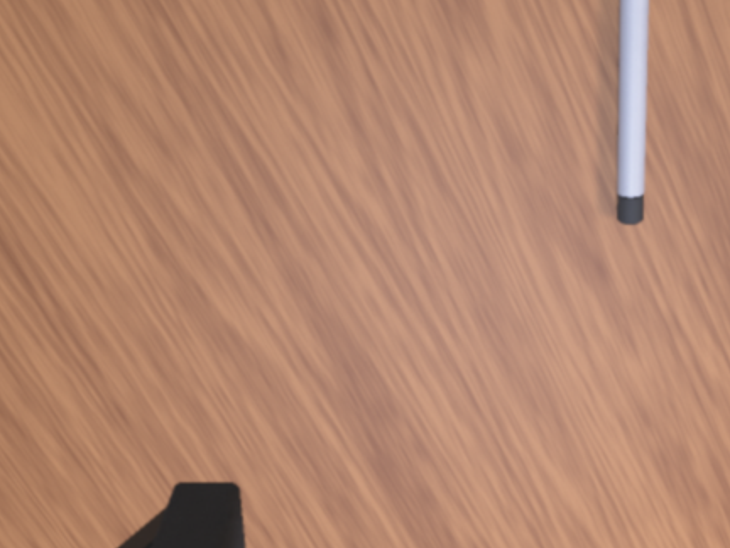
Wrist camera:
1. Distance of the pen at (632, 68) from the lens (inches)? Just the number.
12.2
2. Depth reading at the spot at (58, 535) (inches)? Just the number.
16.5
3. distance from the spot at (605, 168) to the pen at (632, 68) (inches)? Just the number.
1.5
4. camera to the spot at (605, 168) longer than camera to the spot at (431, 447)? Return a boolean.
False
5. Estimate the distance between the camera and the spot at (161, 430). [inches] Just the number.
15.5
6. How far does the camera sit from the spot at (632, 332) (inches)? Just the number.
14.0
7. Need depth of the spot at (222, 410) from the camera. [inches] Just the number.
15.2
